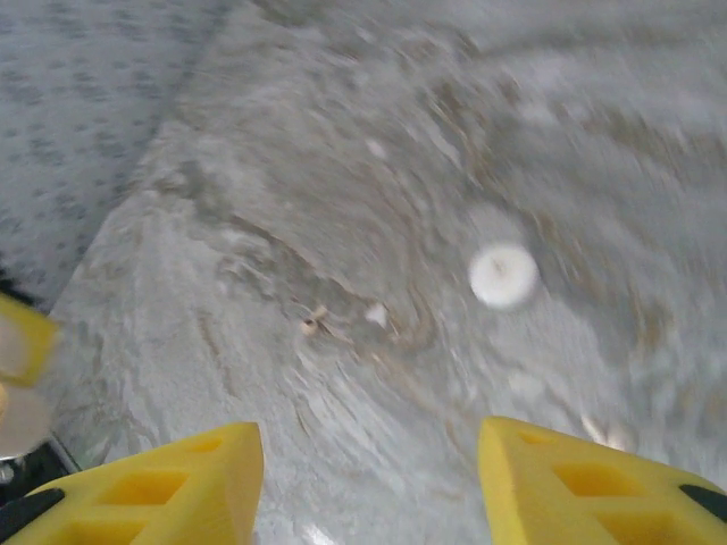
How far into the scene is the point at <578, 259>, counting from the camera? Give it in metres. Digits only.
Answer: 0.318
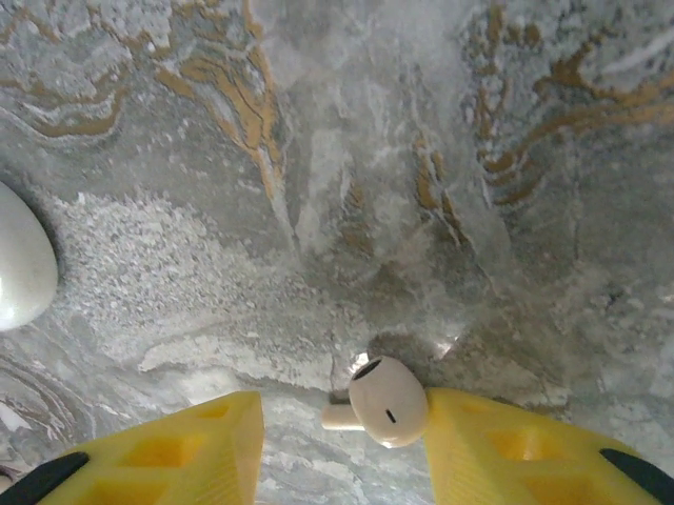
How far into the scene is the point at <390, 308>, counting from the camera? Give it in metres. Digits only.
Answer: 0.087
